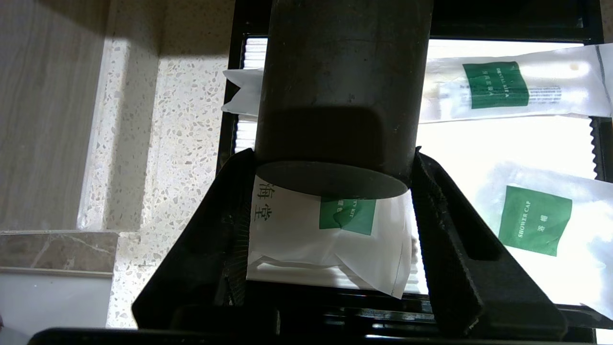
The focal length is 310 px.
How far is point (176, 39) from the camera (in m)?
0.266
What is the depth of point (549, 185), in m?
0.158
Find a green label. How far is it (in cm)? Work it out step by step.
Position in the image: (537, 211)
Opposite edges: (527, 249), (540, 192)
Apparent size = √((540 - 527)² + (249 - 192)²) = 58 px
Physical size ≈ 3.0 cm
Distance = focal length · physical size / apparent size = 310 · 3.0 / 58 = 16.0 cm
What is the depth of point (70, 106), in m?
0.194
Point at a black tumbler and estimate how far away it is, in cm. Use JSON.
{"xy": [339, 119], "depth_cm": 9.6}
